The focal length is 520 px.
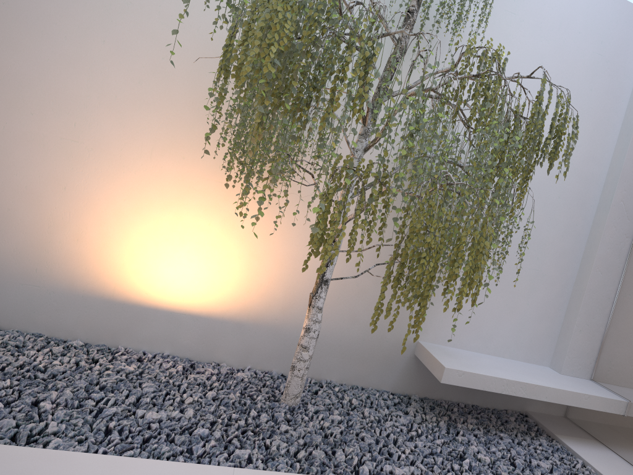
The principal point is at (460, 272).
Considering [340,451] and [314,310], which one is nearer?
[340,451]

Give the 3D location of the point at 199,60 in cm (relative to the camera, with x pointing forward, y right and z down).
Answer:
(319, -164, -130)

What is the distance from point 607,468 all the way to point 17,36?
435 cm

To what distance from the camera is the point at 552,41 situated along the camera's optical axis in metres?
3.94

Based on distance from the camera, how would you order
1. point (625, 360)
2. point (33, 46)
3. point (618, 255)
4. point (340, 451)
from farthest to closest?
point (618, 255) → point (625, 360) → point (33, 46) → point (340, 451)

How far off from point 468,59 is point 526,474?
7.45 feet

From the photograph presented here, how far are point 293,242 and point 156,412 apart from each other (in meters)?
1.37

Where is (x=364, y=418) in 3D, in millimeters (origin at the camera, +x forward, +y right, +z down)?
(3233, -595, 906)

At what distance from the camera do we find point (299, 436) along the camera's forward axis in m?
2.69

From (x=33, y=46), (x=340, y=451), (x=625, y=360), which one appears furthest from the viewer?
(x=625, y=360)

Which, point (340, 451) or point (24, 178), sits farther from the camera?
point (24, 178)

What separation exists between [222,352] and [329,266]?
41.1 inches

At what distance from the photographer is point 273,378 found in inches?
136

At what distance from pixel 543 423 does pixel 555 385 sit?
0.57 metres

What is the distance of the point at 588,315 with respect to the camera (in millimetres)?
4135

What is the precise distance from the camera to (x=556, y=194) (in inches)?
162

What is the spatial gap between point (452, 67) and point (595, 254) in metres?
2.08

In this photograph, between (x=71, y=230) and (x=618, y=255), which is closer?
(x=71, y=230)

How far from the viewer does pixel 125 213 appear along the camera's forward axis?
3160 millimetres

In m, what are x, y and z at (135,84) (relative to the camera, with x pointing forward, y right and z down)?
(3.09, -1.97, -1.12)

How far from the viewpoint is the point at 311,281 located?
3.57 m

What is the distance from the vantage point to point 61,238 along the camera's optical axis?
3069mm

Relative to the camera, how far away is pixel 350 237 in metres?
2.29
